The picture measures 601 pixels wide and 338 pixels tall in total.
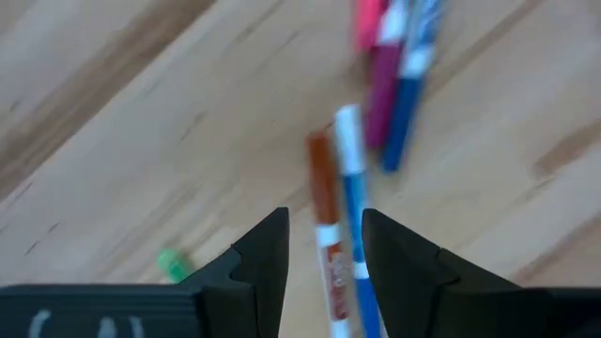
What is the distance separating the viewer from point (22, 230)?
0.149 meters

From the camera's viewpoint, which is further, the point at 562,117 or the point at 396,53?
the point at 562,117

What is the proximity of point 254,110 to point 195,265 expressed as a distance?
89mm

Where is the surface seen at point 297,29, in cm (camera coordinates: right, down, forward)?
(-0.3, -6.4, 13.4)

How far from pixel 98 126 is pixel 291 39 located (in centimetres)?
9.7

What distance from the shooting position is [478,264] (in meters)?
0.179

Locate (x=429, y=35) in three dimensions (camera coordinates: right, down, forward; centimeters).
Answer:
(5.5, -6.0, 13.2)

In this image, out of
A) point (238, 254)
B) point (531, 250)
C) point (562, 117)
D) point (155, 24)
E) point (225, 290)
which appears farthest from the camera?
point (531, 250)

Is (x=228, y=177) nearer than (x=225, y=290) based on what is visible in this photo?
No

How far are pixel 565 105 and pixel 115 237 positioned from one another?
0.241 metres

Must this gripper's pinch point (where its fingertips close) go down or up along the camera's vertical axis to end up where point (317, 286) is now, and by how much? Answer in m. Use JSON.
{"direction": "down", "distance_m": 0.046}

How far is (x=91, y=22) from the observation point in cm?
12.6

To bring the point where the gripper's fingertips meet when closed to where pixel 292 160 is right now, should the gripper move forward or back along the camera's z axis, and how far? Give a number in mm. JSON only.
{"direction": "forward", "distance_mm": 41}

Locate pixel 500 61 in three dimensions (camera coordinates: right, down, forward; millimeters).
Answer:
(96, -54, 146)

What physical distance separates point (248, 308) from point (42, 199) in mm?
150

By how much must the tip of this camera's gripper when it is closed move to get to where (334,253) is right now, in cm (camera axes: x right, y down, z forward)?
(0.7, 2.4, 5.3)

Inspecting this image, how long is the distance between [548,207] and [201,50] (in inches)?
8.00

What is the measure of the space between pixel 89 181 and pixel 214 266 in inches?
4.64

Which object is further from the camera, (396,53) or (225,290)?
(396,53)

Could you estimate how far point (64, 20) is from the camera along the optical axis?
12.5cm

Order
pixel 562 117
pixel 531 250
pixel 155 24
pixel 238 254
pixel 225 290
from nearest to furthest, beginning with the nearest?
pixel 225 290 → pixel 238 254 → pixel 155 24 → pixel 562 117 → pixel 531 250

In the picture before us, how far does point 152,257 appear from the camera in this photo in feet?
0.523

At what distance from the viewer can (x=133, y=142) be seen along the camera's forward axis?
0.142 meters

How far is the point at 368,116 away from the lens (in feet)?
0.477

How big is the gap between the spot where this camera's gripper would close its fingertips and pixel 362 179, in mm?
48

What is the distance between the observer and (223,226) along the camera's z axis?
158mm

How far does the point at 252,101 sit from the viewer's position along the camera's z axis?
5.56 inches
